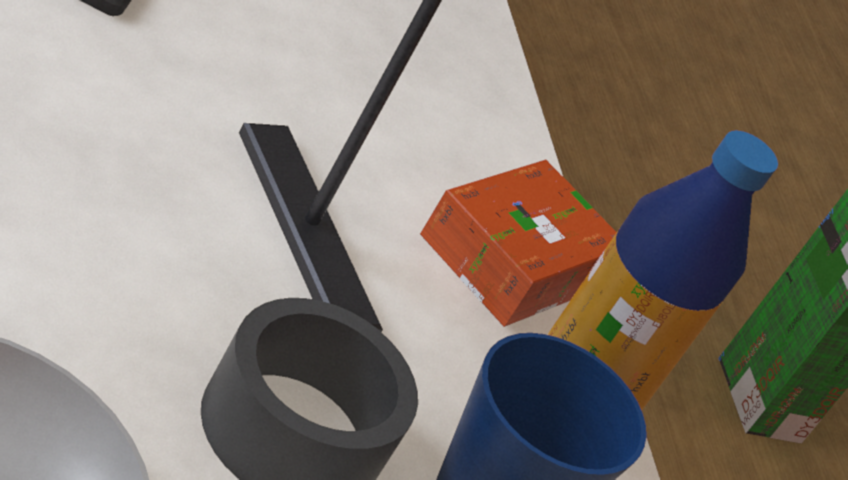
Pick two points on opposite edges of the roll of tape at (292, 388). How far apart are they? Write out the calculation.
Real size ≈ 10.5 cm
Endpoints: (205, 388), (416, 388)
Size in the image = 416 − 205 = 211 px
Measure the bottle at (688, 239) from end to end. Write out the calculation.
Real size ≈ 14.4 cm
Endpoints: (600, 359), (761, 141)
Size in the image = √((761 − 600)² + (359 − 141)²) = 271 px
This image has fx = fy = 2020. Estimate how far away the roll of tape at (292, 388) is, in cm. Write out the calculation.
Distance = focal length × real size ÷ size in the image = 2020 × 10.5 ÷ 211 = 100.5 cm
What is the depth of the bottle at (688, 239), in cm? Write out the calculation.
Distance = focal length × real size ÷ size in the image = 2020 × 14.4 ÷ 271 = 107.3 cm
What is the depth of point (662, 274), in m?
1.02
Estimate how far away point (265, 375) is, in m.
1.05
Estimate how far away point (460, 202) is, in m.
1.16
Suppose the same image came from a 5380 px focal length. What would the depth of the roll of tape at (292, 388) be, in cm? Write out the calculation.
Distance = focal length × real size ÷ size in the image = 5380 × 10.5 ÷ 211 = 267.7 cm
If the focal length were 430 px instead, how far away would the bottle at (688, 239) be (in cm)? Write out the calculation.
Distance = focal length × real size ÷ size in the image = 430 × 14.4 ÷ 271 = 22.8 cm
